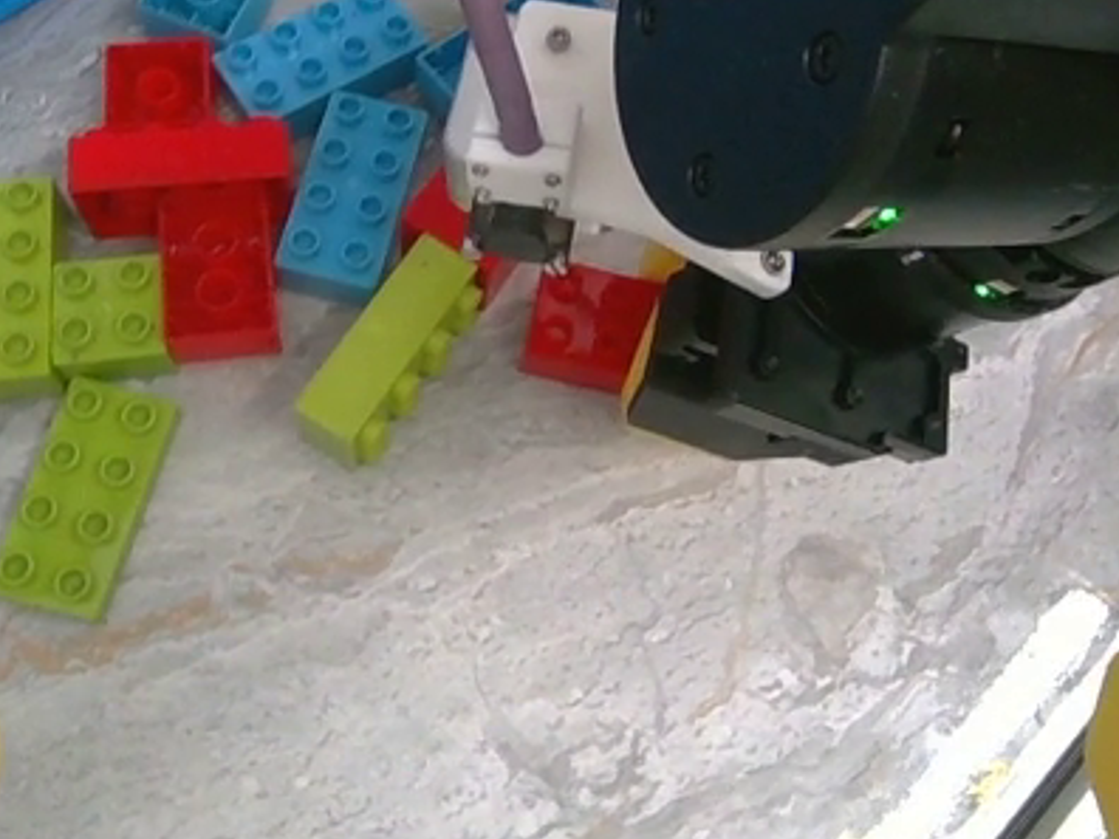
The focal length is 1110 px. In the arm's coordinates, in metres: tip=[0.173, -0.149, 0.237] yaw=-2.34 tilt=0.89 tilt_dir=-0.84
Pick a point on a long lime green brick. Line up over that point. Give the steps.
Long lime green brick: pixel (60, 563)
Where the gripper would land: (470, 782)
Gap right in the image ~ -0.113 m
Gap up in the image ~ 0.053 m
Image right, in the arm's axes = (cos(yaw), sin(yaw)) = (cos(-2.34), sin(-2.34)) = (-0.696, -0.718)
Image up, in the arm's axes = (-sin(yaw), cos(yaw)) = (0.718, -0.696)
Move = gap right * image right + gap up * image up = -0.113 * (-0.696, -0.718) + 0.053 * (0.718, -0.696) = (0.117, 0.044) m
New position = tip + move = (0.173, -0.149) + (0.117, 0.044) = (0.290, -0.105) m
Distance to move = sqrt(0.117**2 + 0.044**2) = 0.125 m
Lined up already (within 0.02 m)? 0.125 >= 0.02, so no
